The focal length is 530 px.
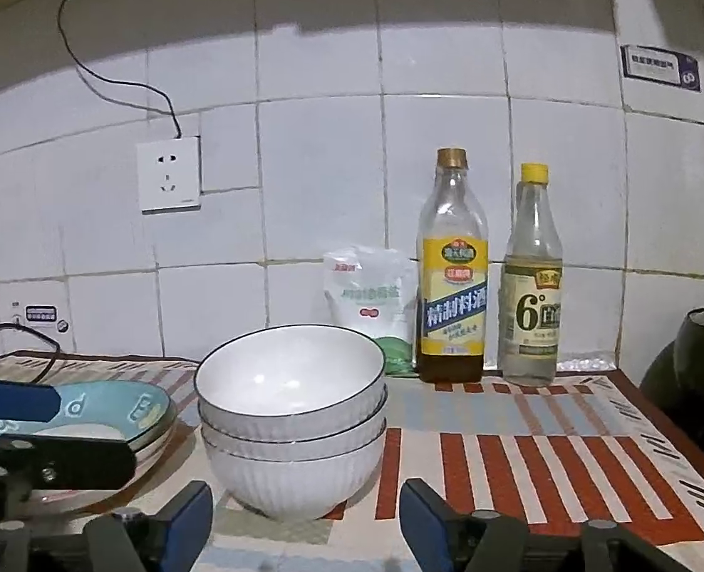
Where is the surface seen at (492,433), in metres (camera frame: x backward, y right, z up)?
(-0.445, 0.126, -0.126)

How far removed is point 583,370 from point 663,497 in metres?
0.31

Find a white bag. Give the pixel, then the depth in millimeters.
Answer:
[369, 299], 616 millimeters

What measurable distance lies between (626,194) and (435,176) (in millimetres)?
243

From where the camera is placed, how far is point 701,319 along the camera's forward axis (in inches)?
18.40

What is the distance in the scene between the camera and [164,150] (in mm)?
641

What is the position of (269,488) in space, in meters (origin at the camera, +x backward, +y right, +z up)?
(-0.282, -0.046, -0.114)

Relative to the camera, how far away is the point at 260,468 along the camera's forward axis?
27.8 centimetres

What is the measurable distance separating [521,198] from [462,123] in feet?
0.37

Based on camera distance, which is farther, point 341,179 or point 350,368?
point 341,179

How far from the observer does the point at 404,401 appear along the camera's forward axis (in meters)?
0.52

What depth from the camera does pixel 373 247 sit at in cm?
63.7

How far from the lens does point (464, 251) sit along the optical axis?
1.850ft

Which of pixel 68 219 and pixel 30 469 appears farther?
pixel 68 219

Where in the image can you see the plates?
(127,421)

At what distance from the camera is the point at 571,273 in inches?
24.18

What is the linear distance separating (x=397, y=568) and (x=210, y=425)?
0.443 feet

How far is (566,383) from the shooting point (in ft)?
1.89

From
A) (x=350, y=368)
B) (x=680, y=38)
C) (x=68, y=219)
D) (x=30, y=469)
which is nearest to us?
(x=30, y=469)
